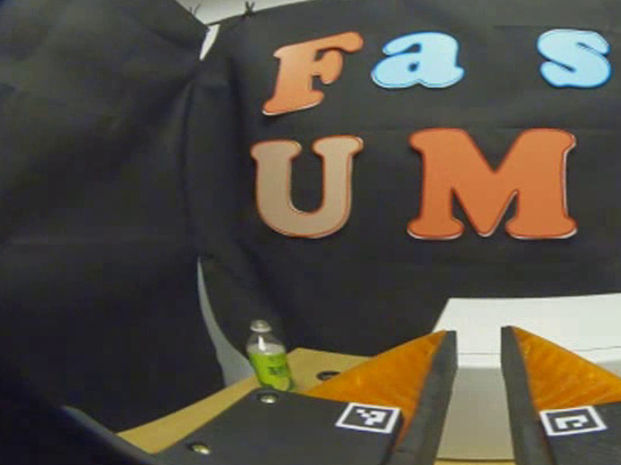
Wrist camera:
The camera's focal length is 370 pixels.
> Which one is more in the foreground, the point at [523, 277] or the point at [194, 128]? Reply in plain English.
It's the point at [523, 277].
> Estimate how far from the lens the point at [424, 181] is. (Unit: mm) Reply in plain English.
About 718 mm from the camera.
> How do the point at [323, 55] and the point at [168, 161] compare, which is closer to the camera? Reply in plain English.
The point at [323, 55], I think.
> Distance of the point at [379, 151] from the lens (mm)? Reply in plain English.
770 mm.
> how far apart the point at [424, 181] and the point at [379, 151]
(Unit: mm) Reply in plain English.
It's about 130 mm.
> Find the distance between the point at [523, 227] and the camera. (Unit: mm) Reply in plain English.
The point at [523, 227] sits about 606 mm away.
